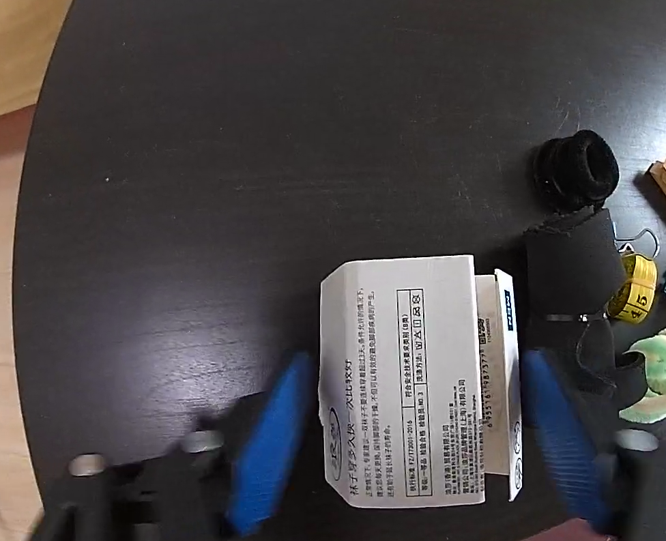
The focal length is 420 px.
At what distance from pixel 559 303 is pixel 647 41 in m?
0.213

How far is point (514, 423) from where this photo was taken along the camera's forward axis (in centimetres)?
10.0

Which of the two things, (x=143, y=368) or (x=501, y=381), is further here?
(x=143, y=368)

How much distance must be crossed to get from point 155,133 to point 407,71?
104 millimetres

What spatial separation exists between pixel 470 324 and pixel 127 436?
0.392 ft

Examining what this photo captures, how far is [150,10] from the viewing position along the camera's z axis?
0.506 ft

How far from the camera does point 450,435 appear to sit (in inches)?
3.73

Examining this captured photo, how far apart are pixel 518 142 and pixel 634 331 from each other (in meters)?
0.099

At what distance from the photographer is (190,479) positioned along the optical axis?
0.071m

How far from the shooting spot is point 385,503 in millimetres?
95

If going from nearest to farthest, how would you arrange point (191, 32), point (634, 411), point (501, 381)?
point (501, 381) → point (634, 411) → point (191, 32)

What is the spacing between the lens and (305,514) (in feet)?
0.418

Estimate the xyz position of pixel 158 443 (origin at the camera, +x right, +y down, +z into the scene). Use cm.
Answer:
(-6.2, 5.8, 12.7)

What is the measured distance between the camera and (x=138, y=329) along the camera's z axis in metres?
0.133

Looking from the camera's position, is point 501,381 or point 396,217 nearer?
point 501,381

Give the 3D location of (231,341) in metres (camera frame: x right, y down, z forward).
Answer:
(-0.034, 0.023, 0.136)

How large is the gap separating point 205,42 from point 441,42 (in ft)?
0.340

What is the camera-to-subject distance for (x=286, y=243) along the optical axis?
142 millimetres

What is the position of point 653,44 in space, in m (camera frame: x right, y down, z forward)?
(0.202, -0.151, 0.185)

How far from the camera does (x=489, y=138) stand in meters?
0.156

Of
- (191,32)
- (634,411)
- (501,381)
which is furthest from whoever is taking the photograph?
(191,32)

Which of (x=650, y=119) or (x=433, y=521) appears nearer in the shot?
(x=433, y=521)

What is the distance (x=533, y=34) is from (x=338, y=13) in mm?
99
